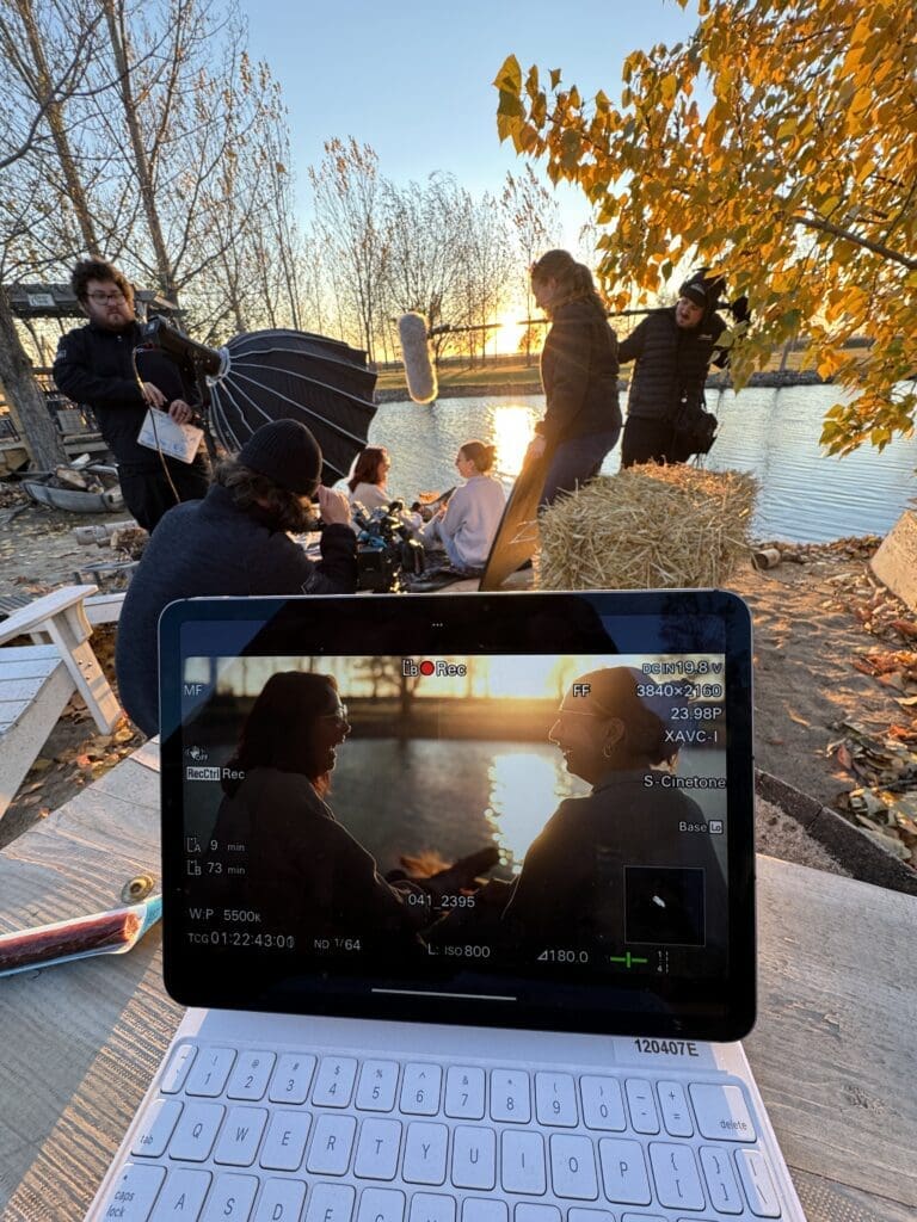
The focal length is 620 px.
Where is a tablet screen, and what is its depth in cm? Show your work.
Location: (465, 807)
Edges: (166, 792), (749, 826)
Size in pixels = √((749 - 166)² + (826 - 792)²) = 584 px
True size ≈ 23.4 cm
Depth = focal length × true size / size in pixels = 620 × 23.4 / 584 = 24.8 cm
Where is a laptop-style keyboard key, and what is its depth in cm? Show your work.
Location: (623, 1172)
Edges: (611, 1137), (635, 1204)
Size in pixels = √((635 - 611)² + (1204 - 1137)²) = 71 px
True size ≈ 2.2 cm
Depth = focal length × true size / size in pixels = 620 × 2.2 / 71 = 19.2 cm
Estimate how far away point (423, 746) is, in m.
0.255
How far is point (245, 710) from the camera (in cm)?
25.6
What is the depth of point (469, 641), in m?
0.256
